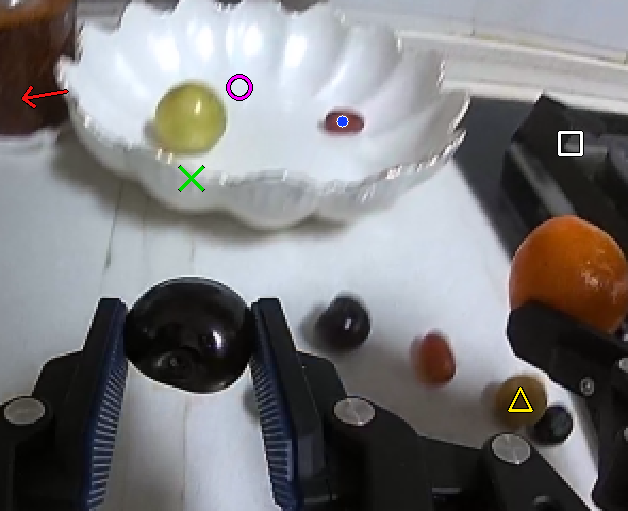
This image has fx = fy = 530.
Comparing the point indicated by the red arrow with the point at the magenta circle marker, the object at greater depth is the point at the magenta circle marker.
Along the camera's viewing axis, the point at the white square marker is 42.3 cm out.
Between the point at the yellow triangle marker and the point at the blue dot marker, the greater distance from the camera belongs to the point at the blue dot marker.
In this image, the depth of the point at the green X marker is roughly 25.0 cm.
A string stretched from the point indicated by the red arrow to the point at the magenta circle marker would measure 18.2 cm.
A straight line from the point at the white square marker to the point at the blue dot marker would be 21.2 cm long.
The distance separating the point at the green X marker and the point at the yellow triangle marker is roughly 19.8 cm.
